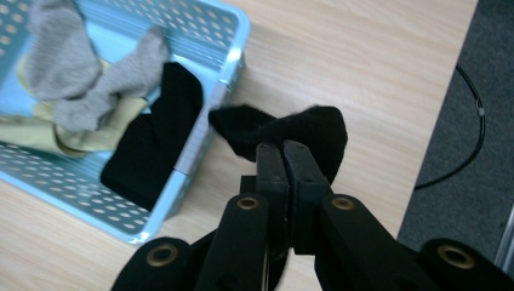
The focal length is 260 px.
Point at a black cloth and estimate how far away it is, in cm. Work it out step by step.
Position in the image: (138, 169)
Opposite edges: (123, 195), (192, 75)
Size in the image = √((192 - 123)² + (195 - 75)²) = 138 px
True size ≈ 14.6 cm
Distance = focal length × true size / size in the image = 260 × 14.6 / 138 = 27.5 cm
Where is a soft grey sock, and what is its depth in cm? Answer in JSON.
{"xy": [63, 66], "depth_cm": 29.6}
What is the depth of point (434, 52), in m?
0.290
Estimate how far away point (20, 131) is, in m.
0.259
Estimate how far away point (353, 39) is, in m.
0.298
